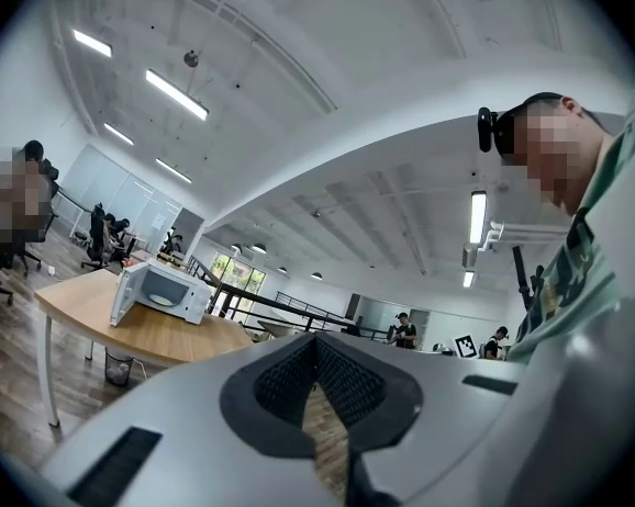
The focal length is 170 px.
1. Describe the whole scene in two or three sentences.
A wide-angle view shows a bright, open office with white walls, a wood-look floor and long ceiling lights. A white microwave with its door open sits on a wooden table to the left, while a person wearing a cap with a device on the front leans in at the right. Other people are sitting or standing in the background, and the gripper's dark, textured fingers are in the foreground.
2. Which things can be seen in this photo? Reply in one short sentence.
A white microwave, a wooden table, a wire bin, office chairs, several people, railings, ceiling lights and a gripper are in view.
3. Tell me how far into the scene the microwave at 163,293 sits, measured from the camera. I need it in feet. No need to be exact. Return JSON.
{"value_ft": 3}
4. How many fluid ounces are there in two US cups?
16 fluid ounces
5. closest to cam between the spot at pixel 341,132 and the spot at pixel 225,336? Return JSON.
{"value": "spot at pixel 225,336"}
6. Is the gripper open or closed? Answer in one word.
Open
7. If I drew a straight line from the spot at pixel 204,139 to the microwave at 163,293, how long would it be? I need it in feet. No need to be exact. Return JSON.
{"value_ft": 14}
